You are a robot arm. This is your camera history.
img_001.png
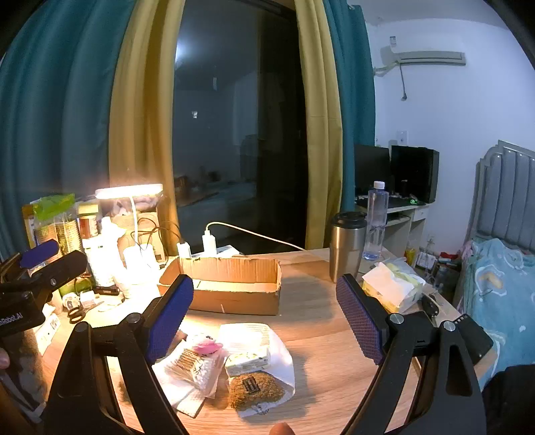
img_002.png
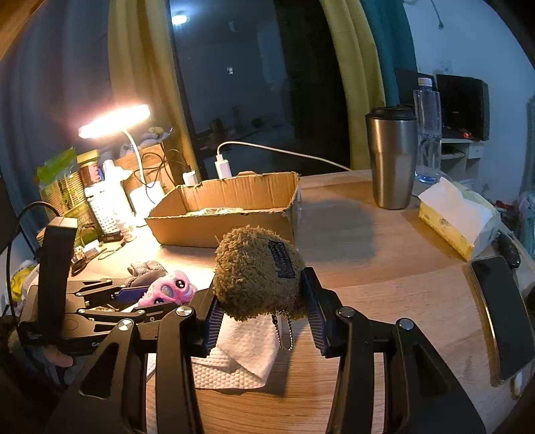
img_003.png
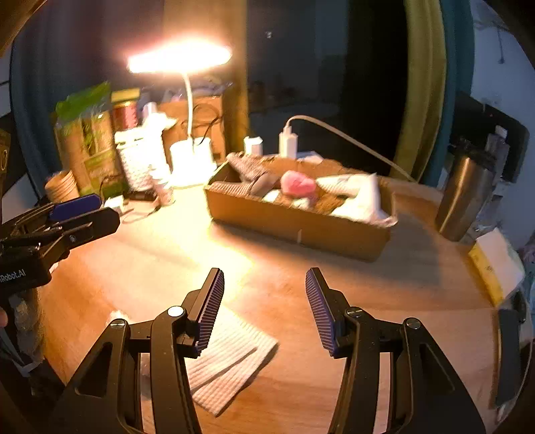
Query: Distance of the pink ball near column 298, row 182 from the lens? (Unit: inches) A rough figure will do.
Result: Around 12 inches.
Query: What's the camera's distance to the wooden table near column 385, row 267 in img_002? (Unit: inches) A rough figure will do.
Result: I'd say 8 inches.
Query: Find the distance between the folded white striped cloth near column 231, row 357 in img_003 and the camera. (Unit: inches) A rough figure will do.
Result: Approximately 6 inches.
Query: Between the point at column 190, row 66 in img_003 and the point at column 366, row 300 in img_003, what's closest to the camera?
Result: The point at column 366, row 300 in img_003, I think.
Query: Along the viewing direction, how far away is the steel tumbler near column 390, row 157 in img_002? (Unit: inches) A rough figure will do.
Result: I'd say 10 inches.
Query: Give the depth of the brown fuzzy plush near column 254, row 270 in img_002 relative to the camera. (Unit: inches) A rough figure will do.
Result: I'd estimate 4 inches.
